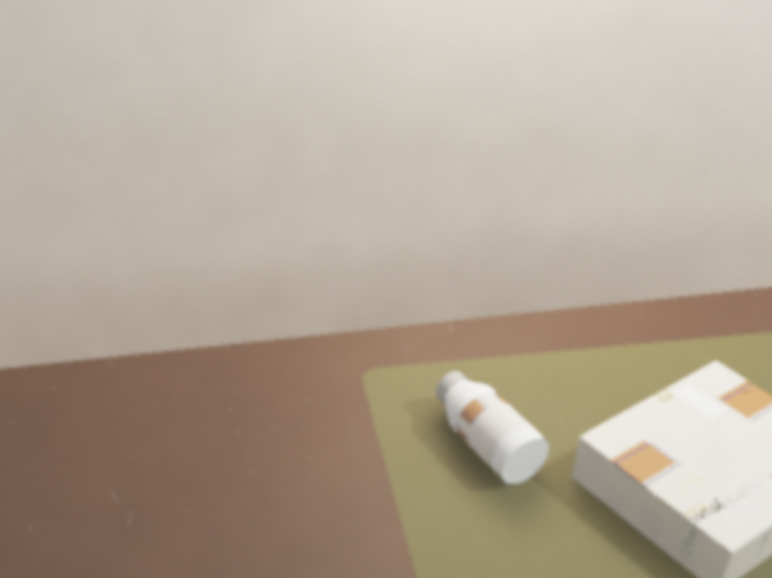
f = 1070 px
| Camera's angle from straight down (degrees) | 56 |
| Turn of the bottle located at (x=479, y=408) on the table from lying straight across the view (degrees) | 58 |
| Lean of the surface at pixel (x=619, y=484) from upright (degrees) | 1 |
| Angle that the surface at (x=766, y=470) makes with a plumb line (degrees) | 90 |
